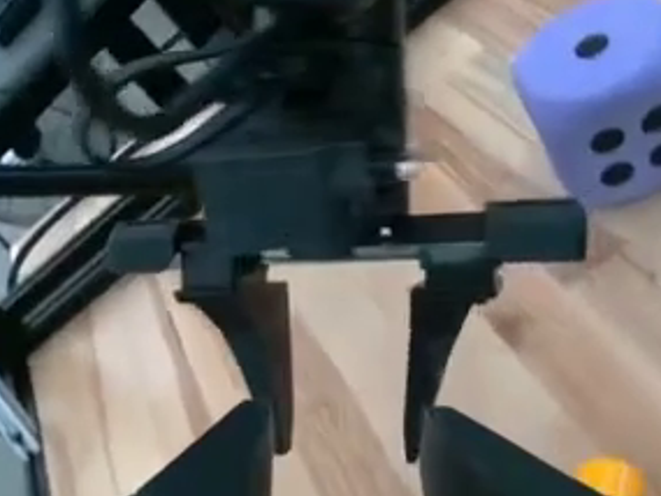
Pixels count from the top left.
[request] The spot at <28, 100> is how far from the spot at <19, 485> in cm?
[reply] approximately 49.7cm
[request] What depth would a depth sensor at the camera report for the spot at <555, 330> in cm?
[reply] approximately 40.5cm
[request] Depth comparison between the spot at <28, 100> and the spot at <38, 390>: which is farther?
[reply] the spot at <28, 100>
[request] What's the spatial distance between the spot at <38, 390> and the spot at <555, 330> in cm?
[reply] approximately 42.5cm
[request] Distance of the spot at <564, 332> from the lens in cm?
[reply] approximately 40.2cm
